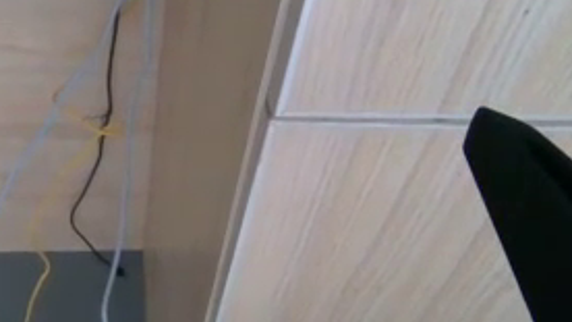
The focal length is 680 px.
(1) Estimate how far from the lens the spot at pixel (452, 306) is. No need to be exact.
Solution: I'd estimate 22 inches.
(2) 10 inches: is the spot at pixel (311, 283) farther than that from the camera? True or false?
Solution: True.
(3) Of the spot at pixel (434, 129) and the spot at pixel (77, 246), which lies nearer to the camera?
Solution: Pretty sure it's the spot at pixel (434, 129).
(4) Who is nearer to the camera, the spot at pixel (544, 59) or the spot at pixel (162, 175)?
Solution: It looks like the spot at pixel (544, 59) is nearer.
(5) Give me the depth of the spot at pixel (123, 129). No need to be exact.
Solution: The depth is 39 inches.
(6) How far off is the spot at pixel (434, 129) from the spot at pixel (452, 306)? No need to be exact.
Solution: approx 8 inches
